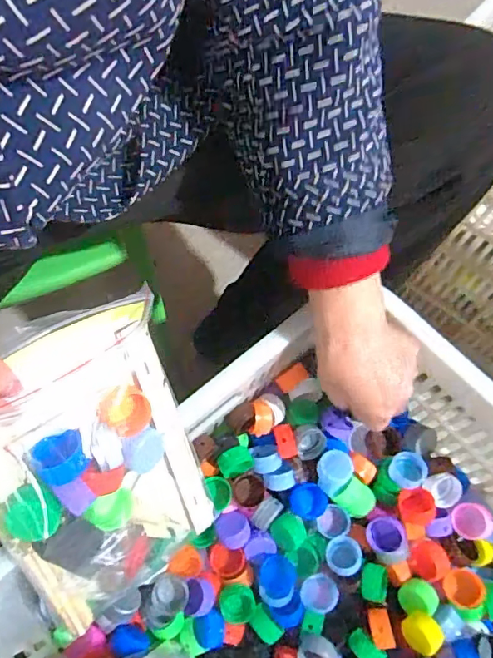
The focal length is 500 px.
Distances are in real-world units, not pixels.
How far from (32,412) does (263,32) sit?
0.263 metres

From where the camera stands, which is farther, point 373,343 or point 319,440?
point 319,440

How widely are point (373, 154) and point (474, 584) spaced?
38.2 centimetres

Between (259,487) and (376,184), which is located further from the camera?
(259,487)

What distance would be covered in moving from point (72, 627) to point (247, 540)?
180mm

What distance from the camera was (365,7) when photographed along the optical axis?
0.295m

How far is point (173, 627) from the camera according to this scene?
450 mm

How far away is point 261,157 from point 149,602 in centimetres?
38.7

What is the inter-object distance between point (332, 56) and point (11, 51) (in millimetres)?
199

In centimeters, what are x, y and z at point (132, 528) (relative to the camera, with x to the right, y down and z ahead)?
(-8.2, 14.4, 35.0)

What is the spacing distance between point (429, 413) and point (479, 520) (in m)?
0.105

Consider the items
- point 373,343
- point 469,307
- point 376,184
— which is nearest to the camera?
point 376,184

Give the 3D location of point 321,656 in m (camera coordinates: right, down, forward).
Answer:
(0.065, 0.288, 0.434)

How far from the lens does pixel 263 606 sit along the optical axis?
45.8 cm

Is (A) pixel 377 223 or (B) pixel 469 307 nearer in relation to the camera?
(A) pixel 377 223

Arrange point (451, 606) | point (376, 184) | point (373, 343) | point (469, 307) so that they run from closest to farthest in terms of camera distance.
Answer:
point (376, 184) < point (373, 343) < point (451, 606) < point (469, 307)

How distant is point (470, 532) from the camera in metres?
0.472

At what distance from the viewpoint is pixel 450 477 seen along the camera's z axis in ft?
1.594

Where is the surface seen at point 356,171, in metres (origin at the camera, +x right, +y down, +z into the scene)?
(0.071, -0.102, 0.333)

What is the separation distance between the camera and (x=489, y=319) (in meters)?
0.674

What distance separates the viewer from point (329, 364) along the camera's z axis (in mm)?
400

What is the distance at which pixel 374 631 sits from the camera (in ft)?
1.473

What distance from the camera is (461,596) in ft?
1.484
